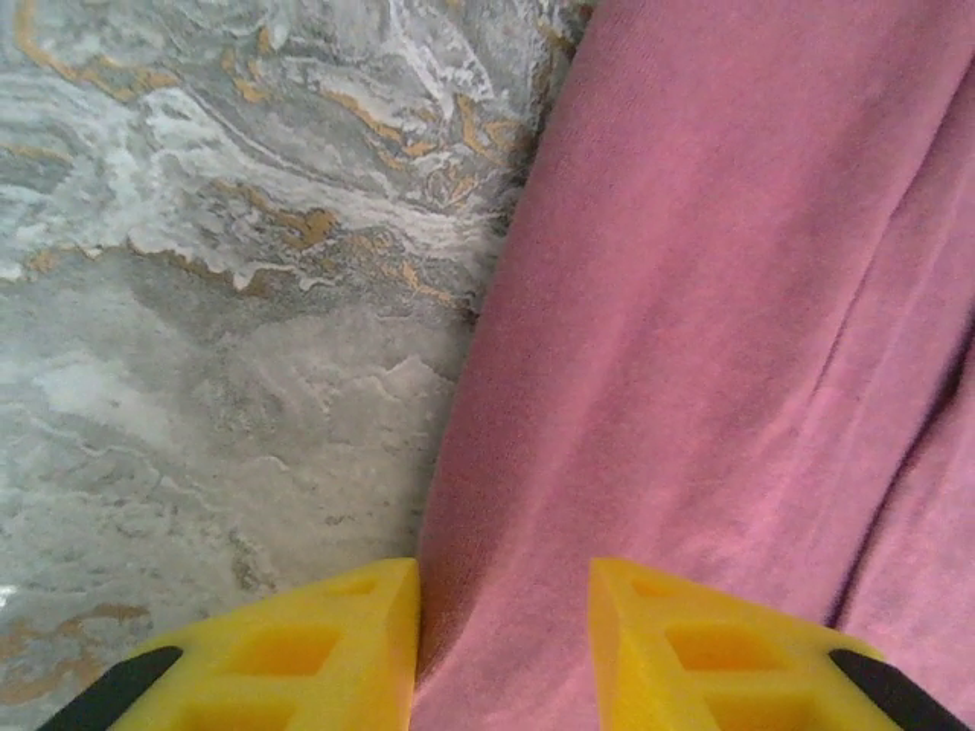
The maroon cloth at 716,389 - right of the hand or not?
1. Yes
2. No
1
Going 6.3 cm along the direction the fingers point: short of the maroon cloth at 716,389 still?
1. No
2. Yes
1
